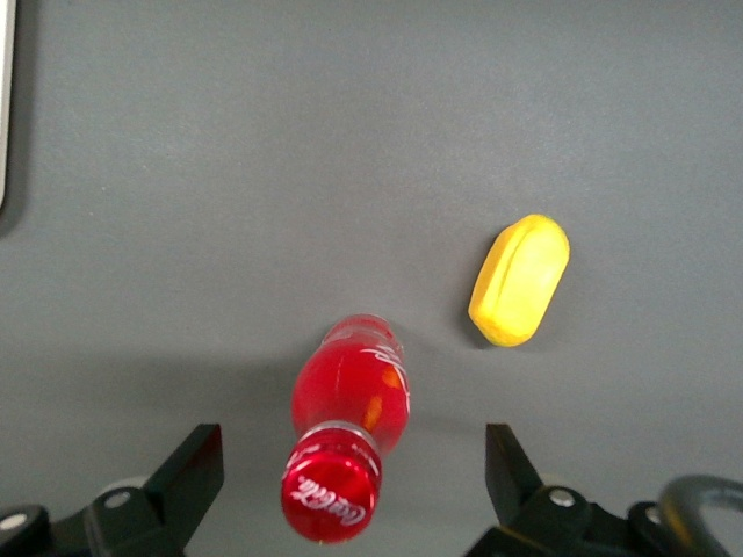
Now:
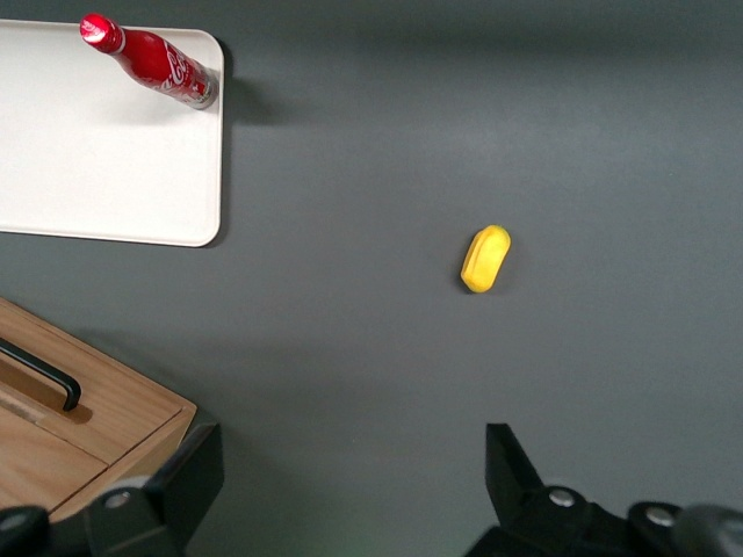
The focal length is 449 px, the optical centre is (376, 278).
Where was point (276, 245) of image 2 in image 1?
[117, 245]
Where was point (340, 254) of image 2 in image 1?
[239, 266]
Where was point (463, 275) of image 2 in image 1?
[476, 311]
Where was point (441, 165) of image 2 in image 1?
[435, 103]
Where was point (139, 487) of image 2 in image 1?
on the gripper
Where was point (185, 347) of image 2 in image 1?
out of view
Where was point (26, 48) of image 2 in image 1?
out of view
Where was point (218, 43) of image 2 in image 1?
out of view
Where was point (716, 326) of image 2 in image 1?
out of view
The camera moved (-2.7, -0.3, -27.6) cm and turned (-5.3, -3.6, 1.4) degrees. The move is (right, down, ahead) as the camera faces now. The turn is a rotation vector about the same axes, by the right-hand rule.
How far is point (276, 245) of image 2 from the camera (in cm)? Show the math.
In image 1: (117, 245)
Lens distortion: small
With the camera's turn undone = (117, 245) rotated by (5.3, 3.6, -1.4) degrees = (150, 211)
Disparity in x = 150 - 276 = -126 px
Pixels from centre = 150 - 376 = -226 px
Depth = (focal length · move right - pixels from centre · move ahead) / disparity = (449 · (-2.7) - (-226) · (-27.6)) / (-126) = (-1212.3 - 6237.6) / (-126) = -7449.9 / (-126) = 59.1 cm
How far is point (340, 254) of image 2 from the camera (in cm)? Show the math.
In image 1: (239, 266)
Lens distortion: small
With the camera's turn undone = (239, 266) rotated by (5.3, 3.6, -1.4) degrees = (268, 228)
Disparity in x = 268 - 340 = -72 px
Pixels from centre = 268 - 376 = -108 px
Depth = (focal length · move right - pixels from centre · move ahead) / disparity = (449 · (-2.7) - (-108) · (-27.6)) / (-72) = (-1212.3 - 2980.8) / (-72) = -4193.1 / (-72) = 58.2 cm
